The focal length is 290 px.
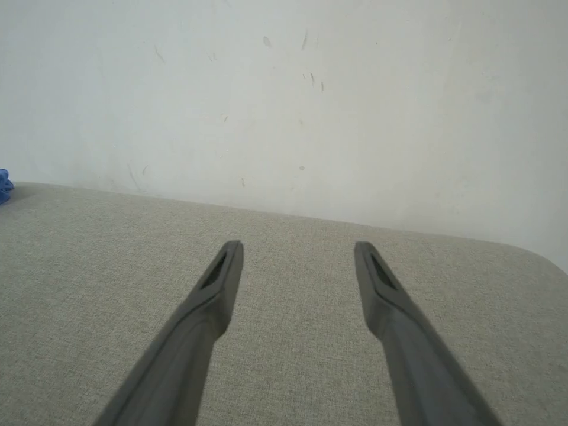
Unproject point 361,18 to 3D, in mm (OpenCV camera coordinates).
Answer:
(117, -296, 433)

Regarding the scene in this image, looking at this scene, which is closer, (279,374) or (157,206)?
(279,374)

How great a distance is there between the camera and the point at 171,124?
59.4 centimetres

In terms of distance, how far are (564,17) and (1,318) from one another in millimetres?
757

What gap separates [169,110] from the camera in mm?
581

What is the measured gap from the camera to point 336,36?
0.453 meters

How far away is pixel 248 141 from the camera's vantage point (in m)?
0.574

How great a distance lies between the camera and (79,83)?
595mm

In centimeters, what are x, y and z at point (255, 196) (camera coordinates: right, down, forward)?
(-6.0, -3.5, 62.9)

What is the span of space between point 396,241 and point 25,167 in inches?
34.74

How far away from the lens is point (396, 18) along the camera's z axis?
422 mm

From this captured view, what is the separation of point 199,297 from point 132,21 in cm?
61.2

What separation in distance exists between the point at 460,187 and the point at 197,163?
51.6 centimetres

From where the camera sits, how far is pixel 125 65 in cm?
55.7

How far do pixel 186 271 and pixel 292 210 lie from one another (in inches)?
12.60

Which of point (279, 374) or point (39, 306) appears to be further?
point (39, 306)

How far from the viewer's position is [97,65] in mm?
569

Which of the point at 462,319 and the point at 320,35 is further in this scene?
the point at 320,35

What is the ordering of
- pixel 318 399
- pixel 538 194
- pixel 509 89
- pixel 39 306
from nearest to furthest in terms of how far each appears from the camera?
pixel 318 399, pixel 39 306, pixel 509 89, pixel 538 194

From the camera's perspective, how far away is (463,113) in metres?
0.459

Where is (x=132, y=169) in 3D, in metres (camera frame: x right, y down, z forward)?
(-0.338, -0.097, 0.669)

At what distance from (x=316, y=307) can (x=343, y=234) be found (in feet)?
0.528

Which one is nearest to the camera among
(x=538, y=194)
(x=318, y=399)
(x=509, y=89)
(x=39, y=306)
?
(x=318, y=399)
